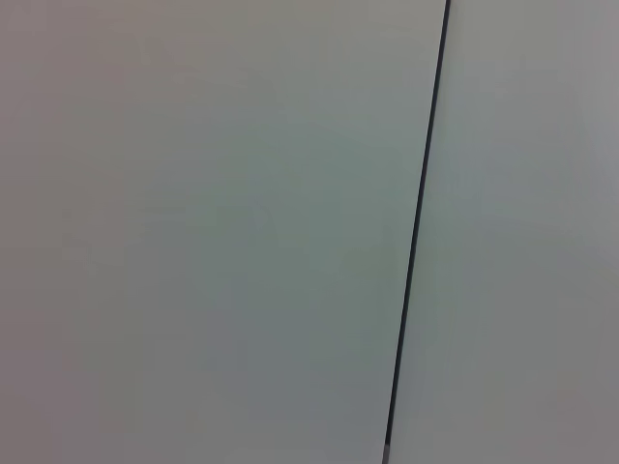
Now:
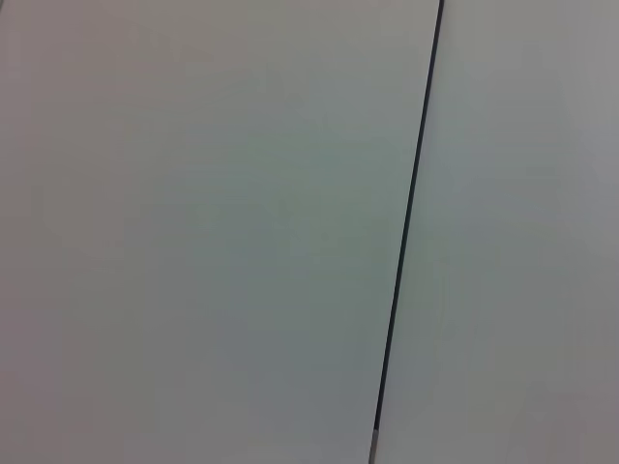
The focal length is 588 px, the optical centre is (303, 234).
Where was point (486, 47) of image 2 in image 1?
[493, 44]
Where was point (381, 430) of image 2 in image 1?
[394, 432]
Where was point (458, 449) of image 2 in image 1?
[473, 453]
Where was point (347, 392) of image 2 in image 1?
[359, 396]
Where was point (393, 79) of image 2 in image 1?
[400, 77]
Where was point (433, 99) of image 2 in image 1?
[441, 96]
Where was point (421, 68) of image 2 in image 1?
[428, 65]
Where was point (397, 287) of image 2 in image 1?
[407, 288]
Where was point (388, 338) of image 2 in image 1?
[399, 340]
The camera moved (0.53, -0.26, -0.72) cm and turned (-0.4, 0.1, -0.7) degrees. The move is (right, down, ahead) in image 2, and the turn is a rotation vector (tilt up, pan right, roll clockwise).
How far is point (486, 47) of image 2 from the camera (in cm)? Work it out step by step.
In image 1: (493, 44)
Lens distortion: small
Without the rotation = (493, 44) rotated by (0.4, -0.1, 0.7) degrees = (495, 42)
Parallax in x = 495 - 486 = 9 px, too small to triangulate
Estimated depth ~ 50.3 cm
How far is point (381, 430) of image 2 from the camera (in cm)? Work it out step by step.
In image 1: (394, 432)
Lens distortion: small
Without the rotation = (394, 432) rotated by (0.4, -0.1, 0.7) degrees = (390, 428)
Parallax in x = 390 - 381 = 9 px, too small to triangulate
Estimated depth ~ 43.8 cm
